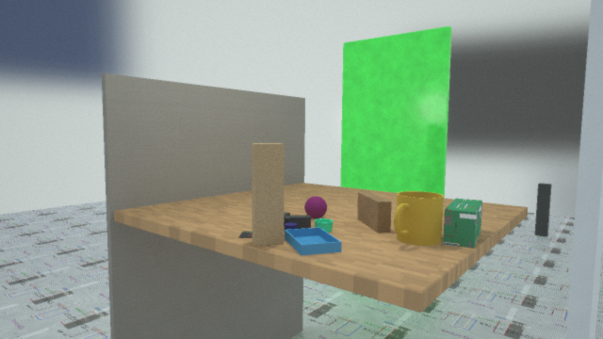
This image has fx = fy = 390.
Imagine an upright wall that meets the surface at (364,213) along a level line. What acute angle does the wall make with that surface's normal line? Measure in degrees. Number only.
90

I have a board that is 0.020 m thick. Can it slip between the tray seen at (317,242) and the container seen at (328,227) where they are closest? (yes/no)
yes

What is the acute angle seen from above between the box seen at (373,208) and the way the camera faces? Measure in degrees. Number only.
10

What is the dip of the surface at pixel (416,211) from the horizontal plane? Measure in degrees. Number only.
89

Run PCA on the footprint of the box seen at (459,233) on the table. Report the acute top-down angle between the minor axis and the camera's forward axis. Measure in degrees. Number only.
61

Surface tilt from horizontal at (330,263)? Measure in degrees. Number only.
2

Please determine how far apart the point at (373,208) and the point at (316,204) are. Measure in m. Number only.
0.151

